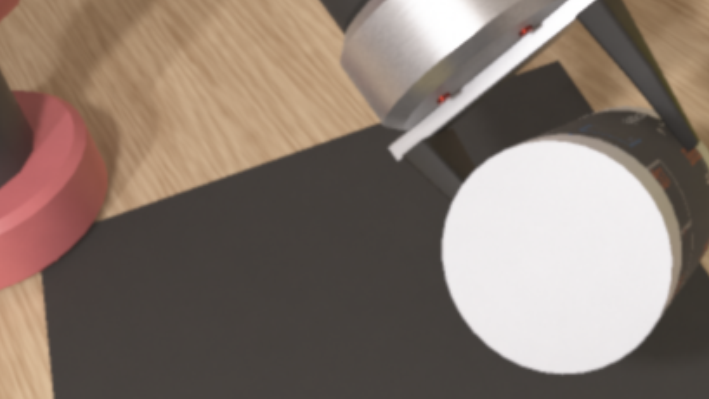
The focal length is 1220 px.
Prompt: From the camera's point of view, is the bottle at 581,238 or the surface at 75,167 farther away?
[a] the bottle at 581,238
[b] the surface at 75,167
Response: [b] the surface at 75,167

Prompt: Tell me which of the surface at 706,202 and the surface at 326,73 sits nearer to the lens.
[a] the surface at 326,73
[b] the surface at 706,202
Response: [b] the surface at 706,202

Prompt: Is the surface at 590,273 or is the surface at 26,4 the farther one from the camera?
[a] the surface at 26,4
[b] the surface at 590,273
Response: [a] the surface at 26,4

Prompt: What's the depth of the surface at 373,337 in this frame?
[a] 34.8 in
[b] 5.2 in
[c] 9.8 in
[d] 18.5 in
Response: [d] 18.5 in

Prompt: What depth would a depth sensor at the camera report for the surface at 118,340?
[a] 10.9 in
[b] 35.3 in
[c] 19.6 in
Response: [c] 19.6 in

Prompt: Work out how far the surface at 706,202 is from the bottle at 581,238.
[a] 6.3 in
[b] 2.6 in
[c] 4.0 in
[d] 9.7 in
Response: [b] 2.6 in

